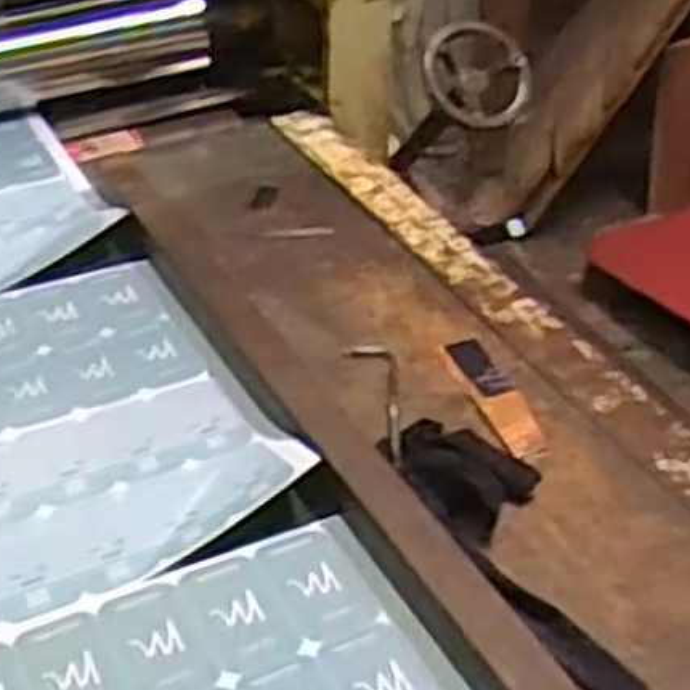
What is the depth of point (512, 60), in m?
1.327
